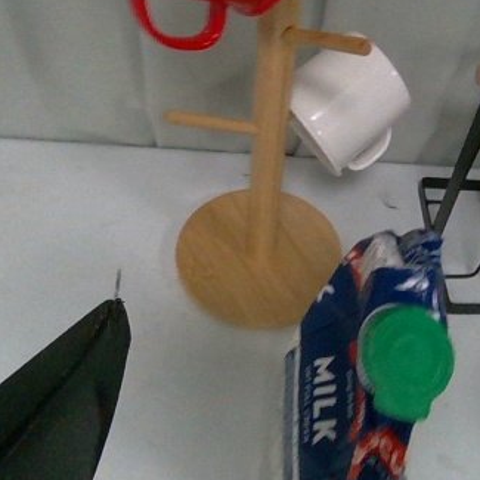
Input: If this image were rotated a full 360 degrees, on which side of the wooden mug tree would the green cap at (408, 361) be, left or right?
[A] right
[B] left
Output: [A] right
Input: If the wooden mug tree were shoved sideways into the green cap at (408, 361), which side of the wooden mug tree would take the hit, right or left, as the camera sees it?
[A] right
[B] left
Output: [A] right
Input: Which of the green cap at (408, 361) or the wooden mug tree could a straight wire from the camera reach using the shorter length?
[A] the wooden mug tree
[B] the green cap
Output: [B] the green cap
